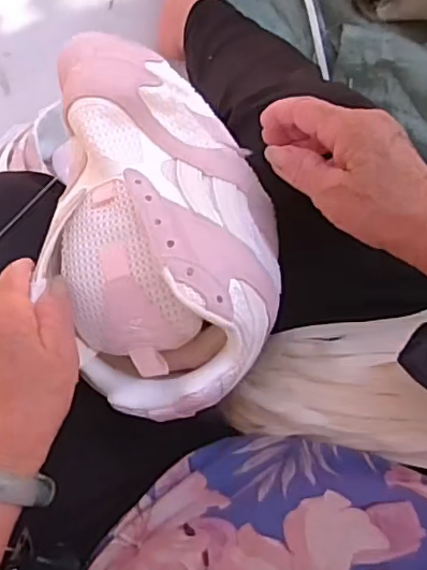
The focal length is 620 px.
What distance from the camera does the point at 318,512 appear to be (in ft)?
1.08

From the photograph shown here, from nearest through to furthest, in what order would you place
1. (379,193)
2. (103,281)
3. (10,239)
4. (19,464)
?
(19,464) < (379,193) < (103,281) < (10,239)

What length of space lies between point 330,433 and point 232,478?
6.5cm

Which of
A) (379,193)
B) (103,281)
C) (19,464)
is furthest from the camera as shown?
(103,281)

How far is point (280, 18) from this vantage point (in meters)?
0.74

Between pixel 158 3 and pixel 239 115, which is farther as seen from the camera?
pixel 158 3

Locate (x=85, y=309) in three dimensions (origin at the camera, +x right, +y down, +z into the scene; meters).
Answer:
(-0.077, 0.014, 0.366)

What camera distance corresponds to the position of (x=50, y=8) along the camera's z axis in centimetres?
76.1

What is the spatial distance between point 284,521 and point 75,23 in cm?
66.4

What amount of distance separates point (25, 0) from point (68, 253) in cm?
55.1

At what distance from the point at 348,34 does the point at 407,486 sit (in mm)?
530

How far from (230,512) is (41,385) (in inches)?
4.97

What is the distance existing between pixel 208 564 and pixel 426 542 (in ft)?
0.34

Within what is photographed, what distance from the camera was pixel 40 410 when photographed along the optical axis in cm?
29.8

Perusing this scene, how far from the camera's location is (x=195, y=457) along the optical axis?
1.361ft

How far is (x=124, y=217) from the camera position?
0.35 meters

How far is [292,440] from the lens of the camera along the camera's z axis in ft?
1.29

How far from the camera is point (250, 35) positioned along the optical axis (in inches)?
22.03

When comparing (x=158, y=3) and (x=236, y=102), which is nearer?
(x=236, y=102)

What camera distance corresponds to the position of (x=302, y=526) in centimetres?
32.1

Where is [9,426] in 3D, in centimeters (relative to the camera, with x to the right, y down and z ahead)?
(-9.7, 6.6, 29.0)

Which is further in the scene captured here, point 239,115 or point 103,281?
point 239,115

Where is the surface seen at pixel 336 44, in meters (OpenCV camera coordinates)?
(0.140, -0.279, 0.711)
